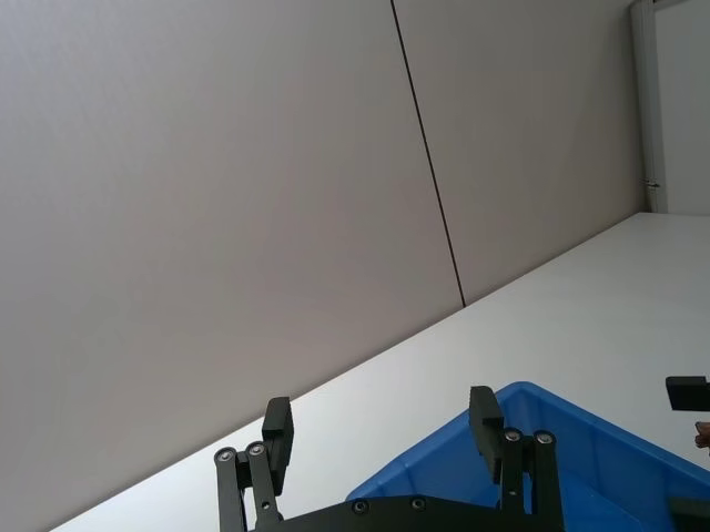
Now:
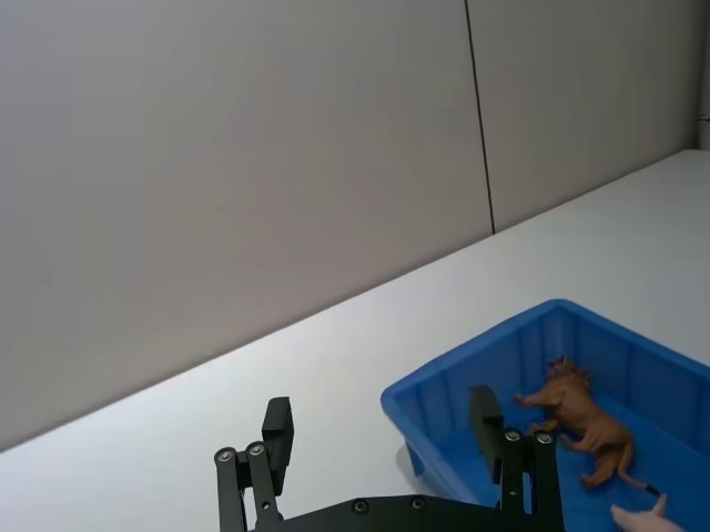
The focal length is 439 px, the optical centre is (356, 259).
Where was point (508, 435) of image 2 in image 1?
on the gripper
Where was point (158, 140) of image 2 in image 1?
[120, 242]
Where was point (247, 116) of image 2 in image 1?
[210, 214]
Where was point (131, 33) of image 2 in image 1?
[95, 146]
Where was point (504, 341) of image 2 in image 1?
[468, 431]
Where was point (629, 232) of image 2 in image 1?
[592, 299]
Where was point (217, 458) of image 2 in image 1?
on the gripper
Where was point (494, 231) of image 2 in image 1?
[464, 303]
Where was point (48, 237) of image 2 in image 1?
[4, 347]
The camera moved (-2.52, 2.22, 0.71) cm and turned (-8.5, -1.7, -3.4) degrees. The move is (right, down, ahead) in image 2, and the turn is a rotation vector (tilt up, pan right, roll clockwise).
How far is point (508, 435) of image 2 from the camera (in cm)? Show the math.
In image 1: it moves with the camera, so can't triangulate
Estimated depth ~ 15.7 cm
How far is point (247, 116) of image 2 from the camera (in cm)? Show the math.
In image 1: (210, 214)
Lens distortion: small
Corrected for the turn = (210, 214) rotated by (8.5, 1.7, 3.4) degrees = (225, 139)
Disparity in y = 139 - 116 = 23 px
Pixels from centre = 139 - 259 = -120 px
Depth = (focal length * move down - pixels from centre * move ahead) / disparity = (439 * 2.22 - (-120) * 0.71) / 23 = (974.58 - (-85.2)) / 23 = 1059.78 / 23 = 46.1 cm
